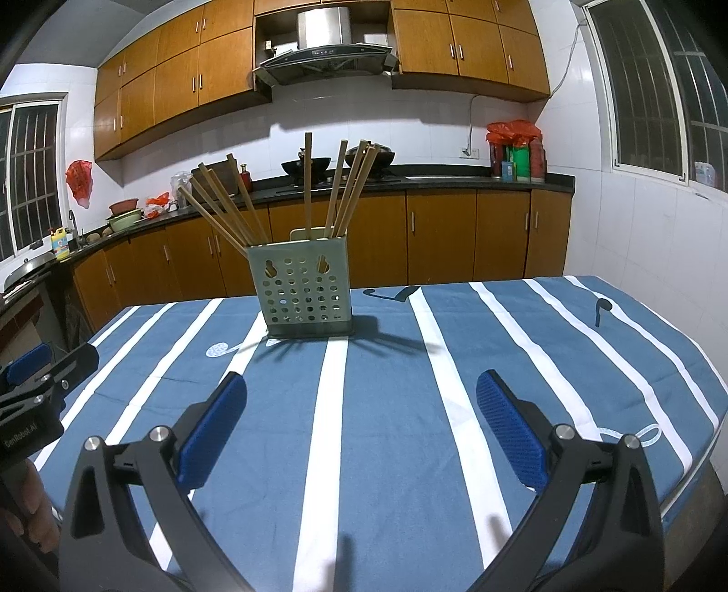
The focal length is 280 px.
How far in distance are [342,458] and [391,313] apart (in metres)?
0.272

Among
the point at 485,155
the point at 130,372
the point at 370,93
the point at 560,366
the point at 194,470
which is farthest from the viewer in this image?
the point at 485,155

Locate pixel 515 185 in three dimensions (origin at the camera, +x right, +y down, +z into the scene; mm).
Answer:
(936, -681, 1420)

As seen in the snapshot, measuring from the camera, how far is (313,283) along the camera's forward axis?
368mm

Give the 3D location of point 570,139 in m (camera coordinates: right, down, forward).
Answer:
(1.416, -1.070, 1.266)

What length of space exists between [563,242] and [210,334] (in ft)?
6.798

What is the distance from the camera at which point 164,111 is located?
1.285m

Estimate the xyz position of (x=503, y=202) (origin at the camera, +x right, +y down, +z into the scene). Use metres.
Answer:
(0.847, -0.565, 1.462)

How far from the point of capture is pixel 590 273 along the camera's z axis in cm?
135.6

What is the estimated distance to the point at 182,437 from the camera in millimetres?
65

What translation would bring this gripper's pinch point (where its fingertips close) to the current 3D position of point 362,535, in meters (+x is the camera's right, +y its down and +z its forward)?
(-0.001, 0.140, 0.022)

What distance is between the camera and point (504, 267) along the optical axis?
64.73 inches

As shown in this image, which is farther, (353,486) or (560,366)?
(560,366)

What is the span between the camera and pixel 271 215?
1479 mm

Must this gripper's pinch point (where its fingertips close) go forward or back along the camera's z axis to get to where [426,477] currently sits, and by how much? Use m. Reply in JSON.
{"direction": "forward", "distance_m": 0.065}

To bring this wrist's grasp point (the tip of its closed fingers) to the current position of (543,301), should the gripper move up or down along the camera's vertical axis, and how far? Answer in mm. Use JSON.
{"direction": "up", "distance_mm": 28}

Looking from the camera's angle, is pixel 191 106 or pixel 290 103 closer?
pixel 191 106

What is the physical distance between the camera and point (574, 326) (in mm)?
364

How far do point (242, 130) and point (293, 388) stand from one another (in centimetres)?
216.6

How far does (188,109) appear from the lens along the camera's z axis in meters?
1.312

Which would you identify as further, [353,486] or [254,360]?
[254,360]

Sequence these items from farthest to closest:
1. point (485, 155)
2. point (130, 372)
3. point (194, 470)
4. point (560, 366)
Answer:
point (485, 155) > point (130, 372) > point (560, 366) > point (194, 470)

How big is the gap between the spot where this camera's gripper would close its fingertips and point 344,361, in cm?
22.6

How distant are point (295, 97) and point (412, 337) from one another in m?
2.077

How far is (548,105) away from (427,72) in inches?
38.78

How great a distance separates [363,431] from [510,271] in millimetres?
1735

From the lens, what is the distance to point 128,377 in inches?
12.08
